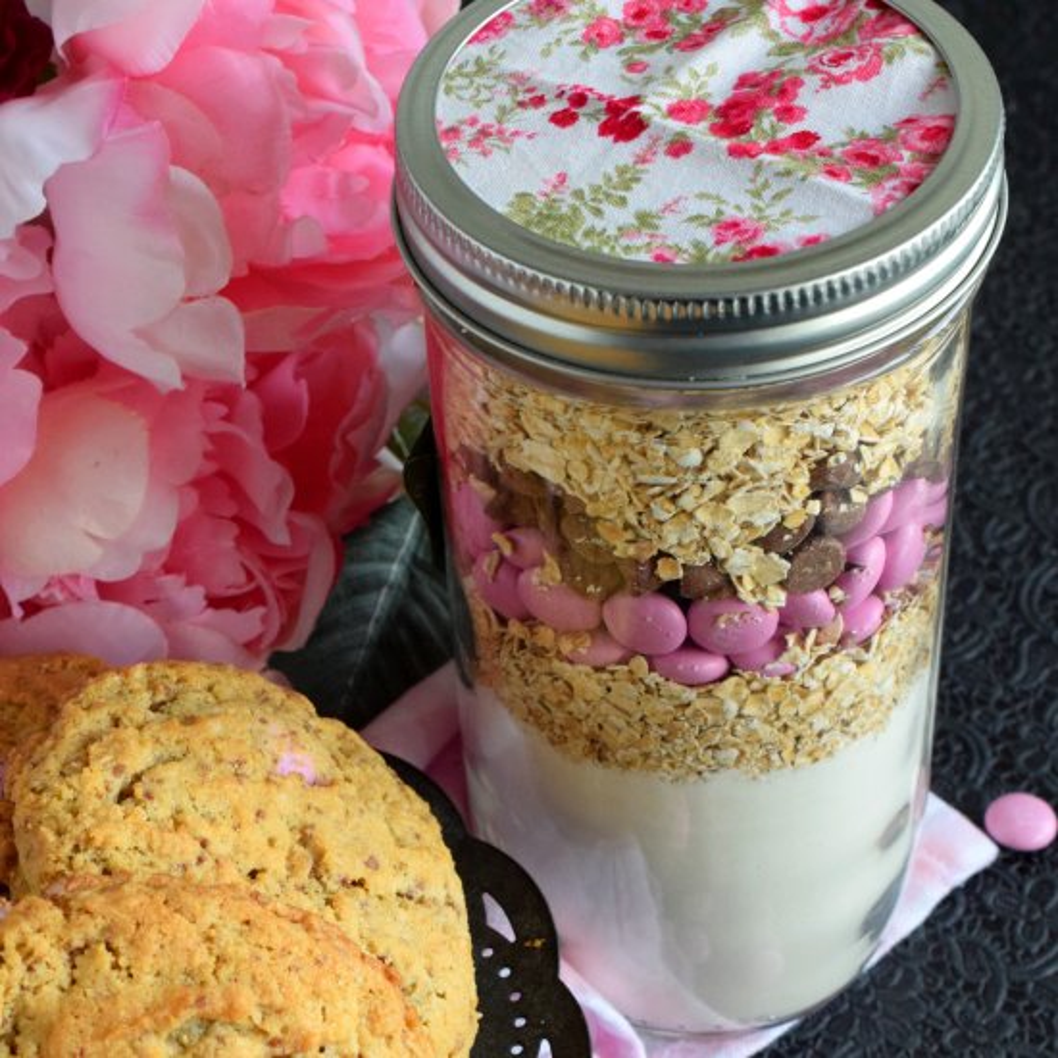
The camera's distance to the peony petal at [141, 262] comes out to 0.484 metres.
A string stretched from the pink m&m candy at [730, 626] to the layered cookie mix at [705, 670] would measure 0.011 metres.
Looking at the pink m&m candy at [730, 626] and the green leaf at [376, 622], what sits nearer the lens is the pink m&m candy.
The vector from the peony petal at [141, 262] to the green leaf at [376, 622] has a length of 0.141 metres.
Relative to the camera, point [206, 604] sits at a depth of 0.554 metres.
From where the picture was taken, the layered cookie mix at [705, 670] is about 0.485 metres away.
